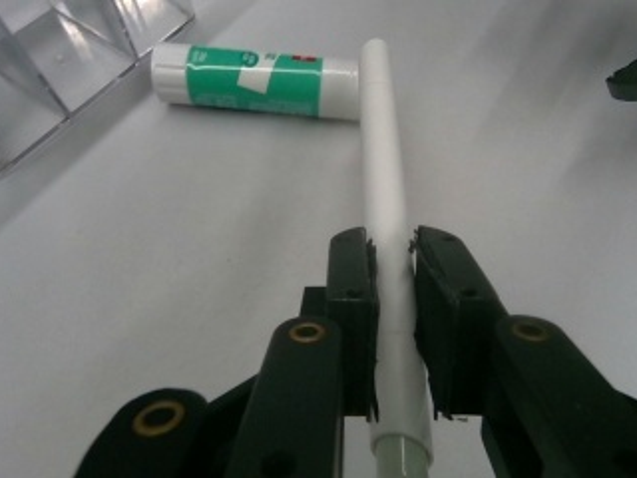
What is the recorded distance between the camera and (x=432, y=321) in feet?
0.266

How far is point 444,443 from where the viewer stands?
0.491 feet

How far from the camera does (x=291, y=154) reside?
19.6 cm

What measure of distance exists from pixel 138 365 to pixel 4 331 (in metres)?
0.050

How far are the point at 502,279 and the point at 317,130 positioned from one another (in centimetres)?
10.6

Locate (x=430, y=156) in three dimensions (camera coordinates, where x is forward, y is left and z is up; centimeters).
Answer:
(19.9, -5.3, 3.9)

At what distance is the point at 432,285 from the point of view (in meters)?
0.081

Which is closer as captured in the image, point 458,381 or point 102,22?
point 458,381

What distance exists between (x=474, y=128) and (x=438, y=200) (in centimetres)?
4.7

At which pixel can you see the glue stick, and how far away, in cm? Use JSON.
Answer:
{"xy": [253, 82], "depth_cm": 18.4}

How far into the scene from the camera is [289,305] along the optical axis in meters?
0.168

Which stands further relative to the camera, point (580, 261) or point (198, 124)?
point (198, 124)

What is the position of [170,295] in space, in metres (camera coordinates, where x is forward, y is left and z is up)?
(0.168, 0.056, -0.022)

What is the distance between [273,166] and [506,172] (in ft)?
0.354

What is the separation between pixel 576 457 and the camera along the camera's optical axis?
4.4cm

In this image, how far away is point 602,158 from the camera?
0.202 m

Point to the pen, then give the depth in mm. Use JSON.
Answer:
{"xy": [387, 210], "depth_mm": 97}

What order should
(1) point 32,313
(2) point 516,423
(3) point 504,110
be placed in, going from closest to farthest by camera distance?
(2) point 516,423 → (1) point 32,313 → (3) point 504,110

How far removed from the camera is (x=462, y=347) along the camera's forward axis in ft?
0.234
